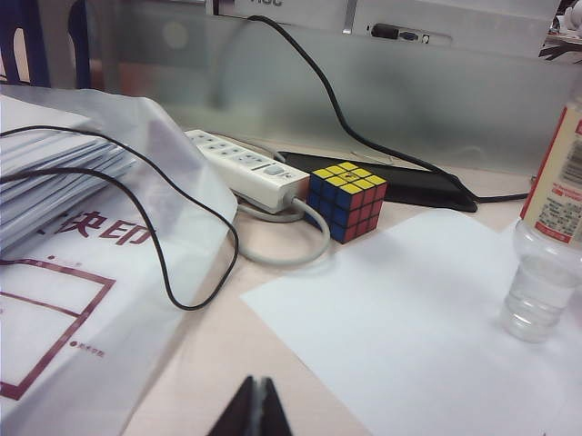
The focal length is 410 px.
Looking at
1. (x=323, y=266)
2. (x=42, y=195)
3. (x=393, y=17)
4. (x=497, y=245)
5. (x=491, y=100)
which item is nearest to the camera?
(x=42, y=195)

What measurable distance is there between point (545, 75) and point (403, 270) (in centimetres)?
37.7

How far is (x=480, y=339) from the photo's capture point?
0.32 m

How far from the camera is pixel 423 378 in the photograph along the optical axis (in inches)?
11.23

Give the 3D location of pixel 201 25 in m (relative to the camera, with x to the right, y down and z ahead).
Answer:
(-0.132, -0.262, 0.562)

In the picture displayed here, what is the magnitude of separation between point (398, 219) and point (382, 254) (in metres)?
0.08

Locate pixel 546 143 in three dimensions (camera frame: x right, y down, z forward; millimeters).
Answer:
(363, -110, 606)

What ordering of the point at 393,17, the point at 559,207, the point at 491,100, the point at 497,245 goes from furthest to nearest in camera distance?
the point at 393,17
the point at 491,100
the point at 497,245
the point at 559,207

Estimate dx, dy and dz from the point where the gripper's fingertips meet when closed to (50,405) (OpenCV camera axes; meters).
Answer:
(-0.124, 0.063, 0.128)

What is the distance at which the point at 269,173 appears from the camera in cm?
43.6

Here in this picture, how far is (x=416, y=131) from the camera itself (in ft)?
2.02

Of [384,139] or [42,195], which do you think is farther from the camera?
[384,139]

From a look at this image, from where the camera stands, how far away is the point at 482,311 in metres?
0.35

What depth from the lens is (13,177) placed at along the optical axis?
0.29m

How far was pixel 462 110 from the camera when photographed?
0.59 m

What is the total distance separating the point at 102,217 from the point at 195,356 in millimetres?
153

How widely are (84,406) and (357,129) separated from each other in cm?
50.6

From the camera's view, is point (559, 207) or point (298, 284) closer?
point (559, 207)

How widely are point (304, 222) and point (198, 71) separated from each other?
304mm

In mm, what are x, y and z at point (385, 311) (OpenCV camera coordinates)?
(71, 76, 339)

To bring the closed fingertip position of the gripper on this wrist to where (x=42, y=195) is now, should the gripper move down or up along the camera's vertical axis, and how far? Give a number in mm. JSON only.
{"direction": "up", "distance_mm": 56}

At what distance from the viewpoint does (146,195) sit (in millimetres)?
383

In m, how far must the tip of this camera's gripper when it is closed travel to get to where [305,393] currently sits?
0.18

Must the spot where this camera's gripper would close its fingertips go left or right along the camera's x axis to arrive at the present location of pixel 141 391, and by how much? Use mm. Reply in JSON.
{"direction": "left", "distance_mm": 86}

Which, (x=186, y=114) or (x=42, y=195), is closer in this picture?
(x=42, y=195)

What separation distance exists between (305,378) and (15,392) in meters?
0.17

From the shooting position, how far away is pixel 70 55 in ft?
1.57
